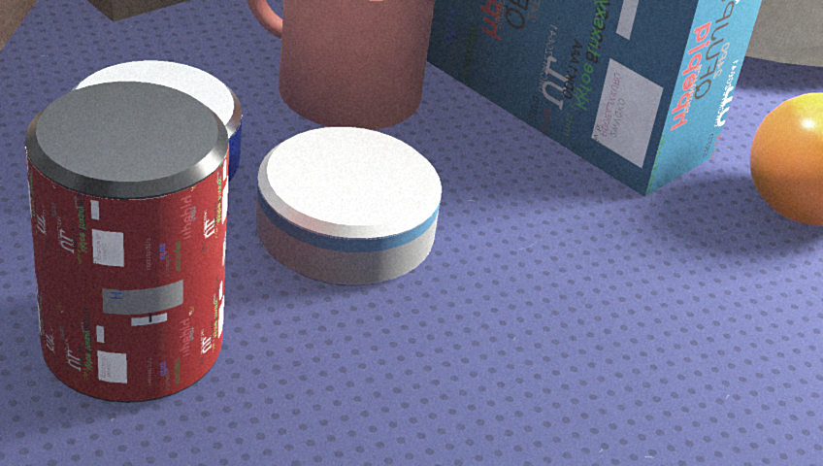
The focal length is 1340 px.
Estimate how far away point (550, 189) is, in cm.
68.5
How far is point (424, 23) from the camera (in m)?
0.69
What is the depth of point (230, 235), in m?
0.63
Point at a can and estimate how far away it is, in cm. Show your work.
Pixel: (346, 206)
Edge pixels: (256, 201), (438, 210)
Apparent size = √((438 − 256)² + (210 − 201)²) = 182 px
Physical size ≈ 8.3 cm
Depth = focal length × physical size / apparent size = 1340 × 8.3 / 182 = 61.1 cm
